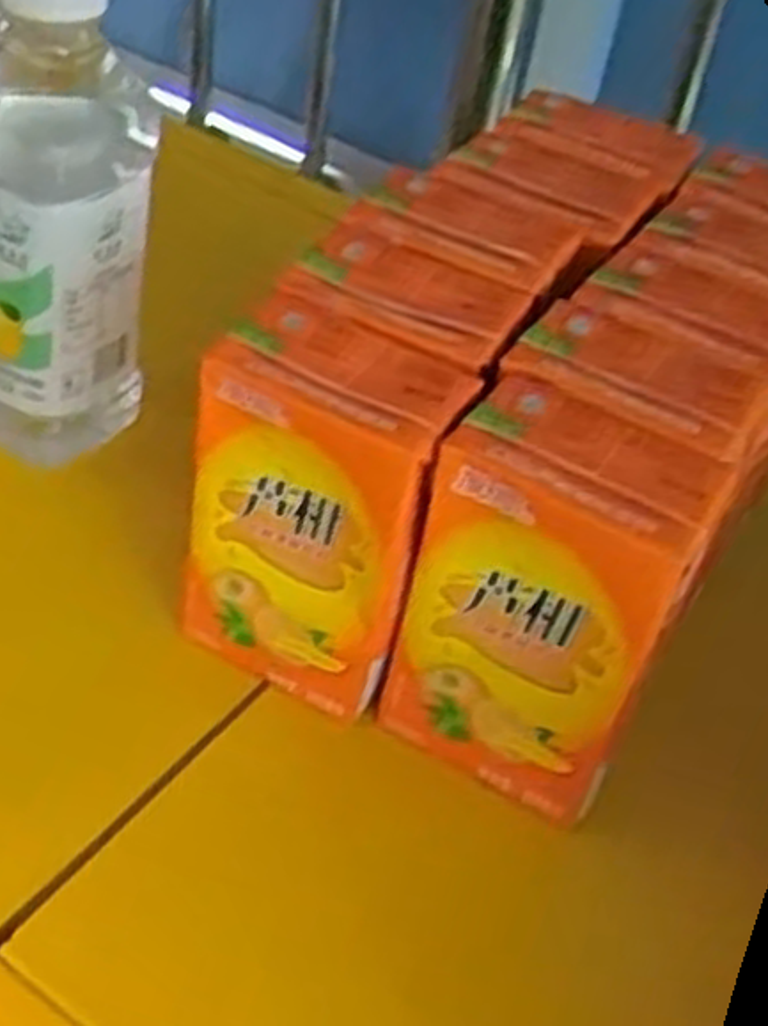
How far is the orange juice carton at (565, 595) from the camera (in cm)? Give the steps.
Endpoints: (585, 478), (451, 762)
Real span ~ 8.5 cm
Apparent span = sqrt((585 - 451)**2 + (762 - 478)**2) = 314 px
Focal length ~ 1340 px
Depth = focal length * real span / apparent span = 1340 * 8.5 / 314 = 36.3 cm
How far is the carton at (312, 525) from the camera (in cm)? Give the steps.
Endpoints: (347, 338), (236, 664)
Real span ~ 9.9 cm
Apparent span = sqrt((347 - 236)**2 + (664 - 338)**2) = 344 px
Depth = focal length * real span / apparent span = 1340 * 9.9 / 344 = 38.6 cm
